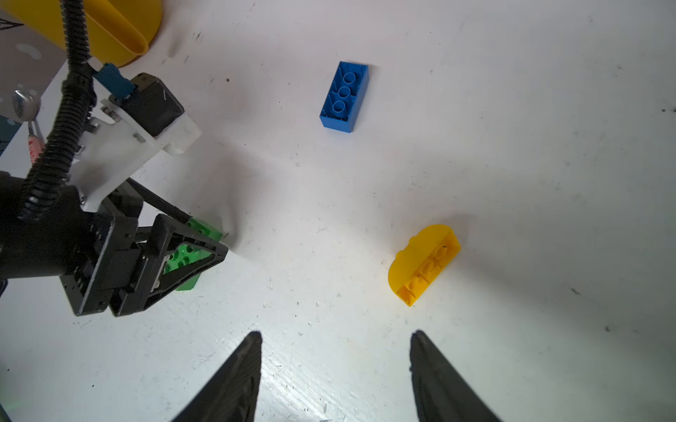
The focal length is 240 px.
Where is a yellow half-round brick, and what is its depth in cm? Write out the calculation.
Pixel: (421, 263)
Endpoints: (393, 292), (450, 228)
Size in pixels = sqrt((450 - 393)^2 + (292 - 228)^2) = 86 px
True size ≈ 6.3 cm
Depth = focal length * true size / size in pixels = 240 * 6.3 / 86 = 17.6 cm
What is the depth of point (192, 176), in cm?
28.7
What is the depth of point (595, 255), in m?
0.189
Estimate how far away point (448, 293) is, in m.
0.204
